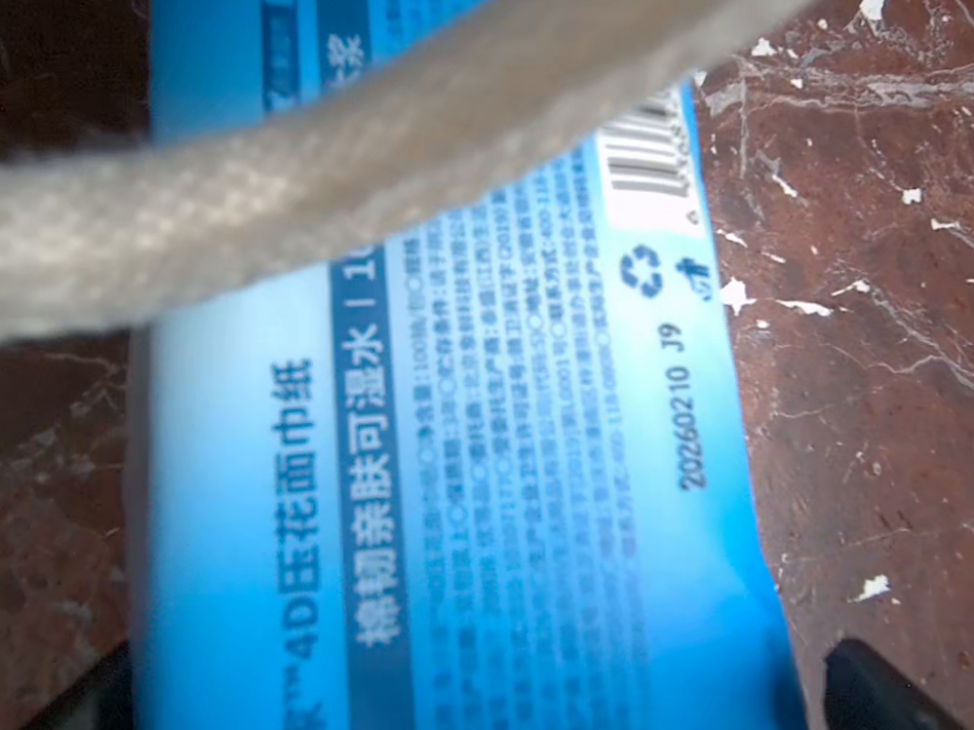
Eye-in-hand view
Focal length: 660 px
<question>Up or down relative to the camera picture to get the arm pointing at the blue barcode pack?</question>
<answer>up</answer>
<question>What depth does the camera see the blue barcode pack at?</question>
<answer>0.081 meters</answer>
